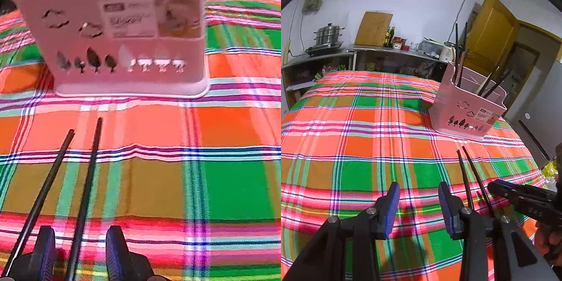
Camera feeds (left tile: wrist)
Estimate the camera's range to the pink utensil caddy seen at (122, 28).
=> approx. 0.178 metres
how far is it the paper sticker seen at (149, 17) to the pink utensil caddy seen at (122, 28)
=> approx. 0.023 metres
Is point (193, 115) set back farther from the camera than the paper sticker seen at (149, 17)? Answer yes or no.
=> yes
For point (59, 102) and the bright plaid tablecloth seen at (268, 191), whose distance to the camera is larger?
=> point (59, 102)
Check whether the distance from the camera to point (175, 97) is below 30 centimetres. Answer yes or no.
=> yes
